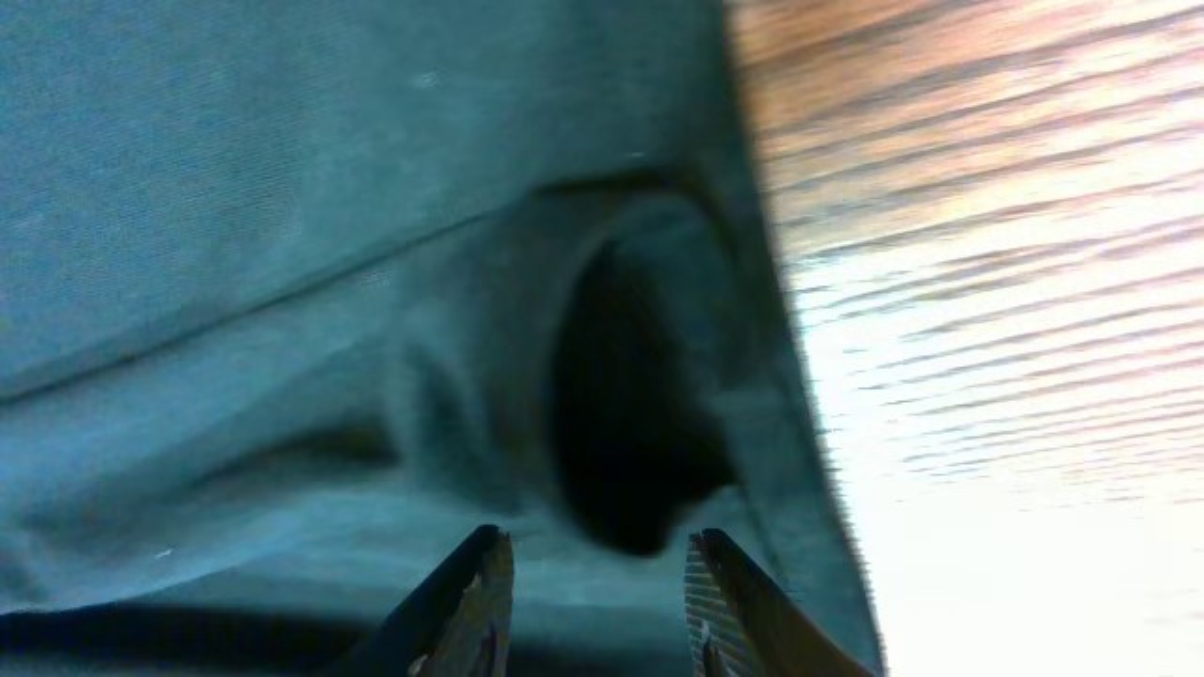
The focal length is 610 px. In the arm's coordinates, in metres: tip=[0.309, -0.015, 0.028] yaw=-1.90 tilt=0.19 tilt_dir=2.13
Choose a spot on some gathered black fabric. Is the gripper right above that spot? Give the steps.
Gathered black fabric: at (396, 316)
Where the gripper would land: (618, 410)
Gap right in the image ~ -0.045 m
Gap up in the image ~ 0.018 m
Image right, in the arm's axes = (cos(yaw), sin(yaw)) = (cos(-1.90), sin(-1.90)) = (-0.323, -0.946)
Image up, in the arm's axes = (-sin(yaw), cos(yaw)) = (0.946, -0.323)
Move = gap right * image right + gap up * image up = -0.045 * (-0.323, -0.946) + 0.018 * (0.946, -0.323) = (0.032, 0.037) m
New position = tip + move = (0.309, -0.015) + (0.032, 0.037) = (0.341, 0.022) m
Length of the move = sqrt(0.032**2 + 0.037**2) = 0.049 m
Lined up (within 0.02 m)? 0.049 >= 0.02, so no
